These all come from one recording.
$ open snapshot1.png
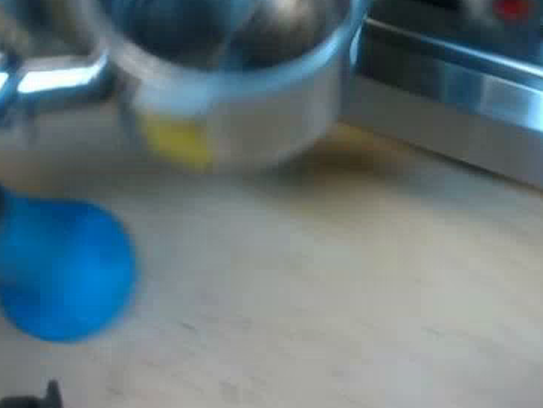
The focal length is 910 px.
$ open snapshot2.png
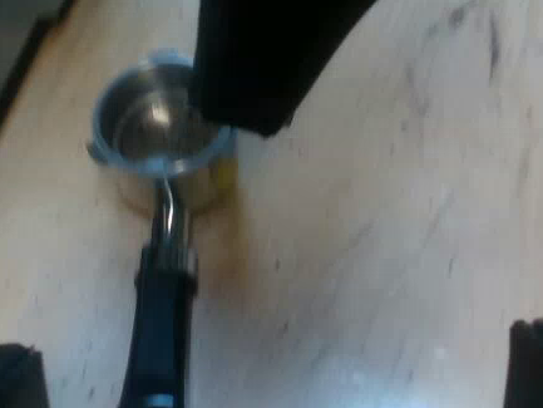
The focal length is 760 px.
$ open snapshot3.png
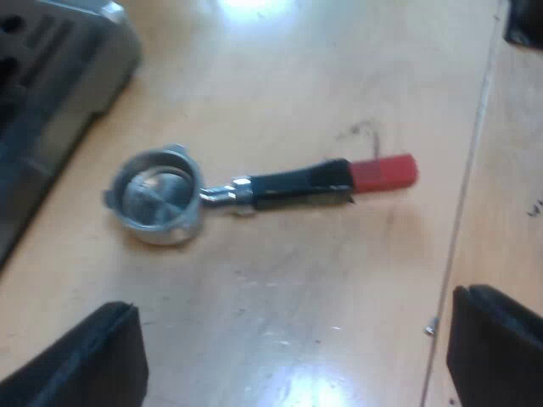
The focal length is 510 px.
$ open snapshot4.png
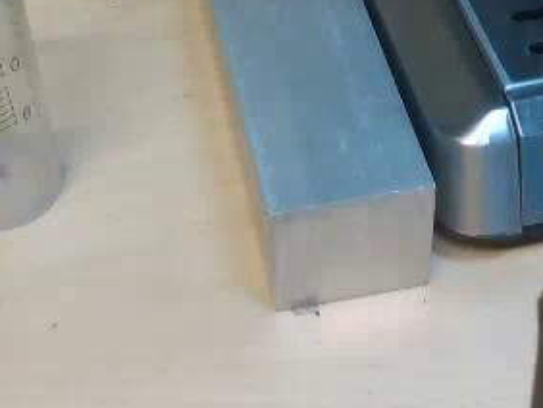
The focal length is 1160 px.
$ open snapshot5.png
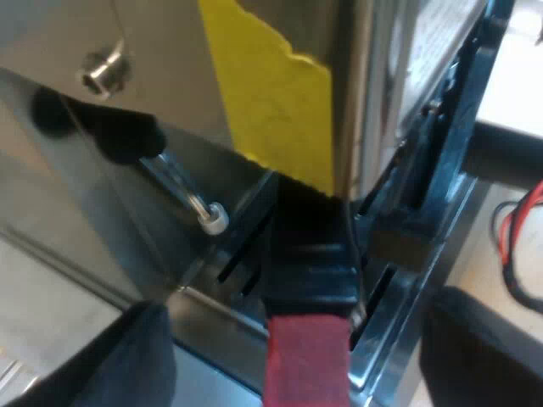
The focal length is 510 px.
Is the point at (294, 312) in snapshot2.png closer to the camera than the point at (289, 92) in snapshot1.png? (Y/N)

N

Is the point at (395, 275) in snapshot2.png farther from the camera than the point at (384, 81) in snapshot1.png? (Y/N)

Y

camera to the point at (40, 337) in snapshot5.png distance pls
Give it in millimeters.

281

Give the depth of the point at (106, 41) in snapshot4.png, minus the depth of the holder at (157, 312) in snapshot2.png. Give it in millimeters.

168

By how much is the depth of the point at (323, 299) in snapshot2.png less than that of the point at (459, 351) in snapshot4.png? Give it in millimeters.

54

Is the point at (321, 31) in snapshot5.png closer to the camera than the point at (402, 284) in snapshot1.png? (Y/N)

Y

